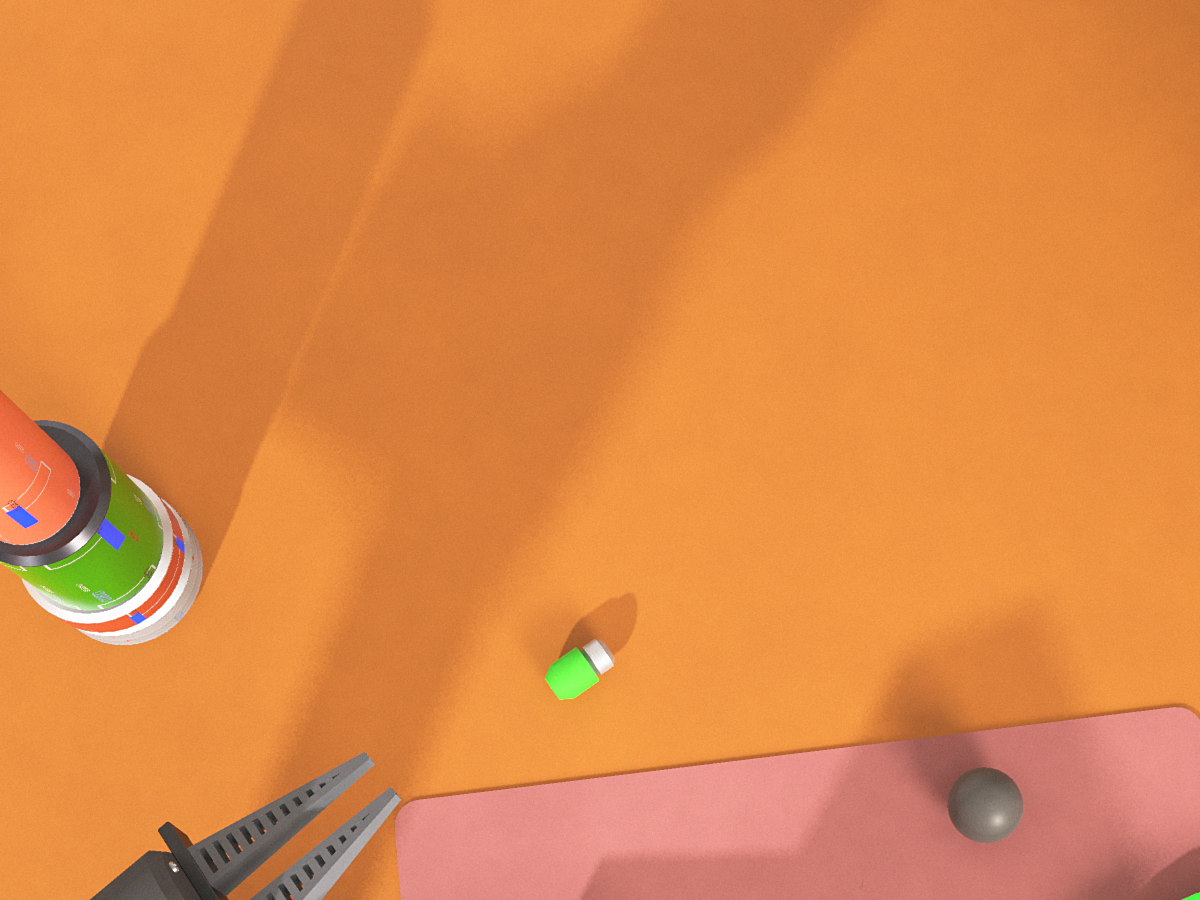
Depth ordering question: the can at pixel [95, 534] in front of pixel [498, 240] relative to the camera? Answer yes or no.

yes

If you stretched a string from the ball at pixel [985, 805] straight to the can at pixel [95, 534], how long would it be? A rough figure will do.

47 cm

Give the depth of the ball at pixel [985, 805] relative to the camera. A rough figure will do.

105 cm

Find the depth of the plug at pixel [579, 669]. A rough figure will do.

110 cm

What's the range from the camera to pixel [586, 669]? A rough figure will do.

110 cm

From this vantage point, how far off is pixel [165, 484]? A rough figure will do.

117 cm

What's the as-the-crow-flies distance from pixel [94, 597] to the plug at pixel [579, 669]? A rough figure will do.

26 cm

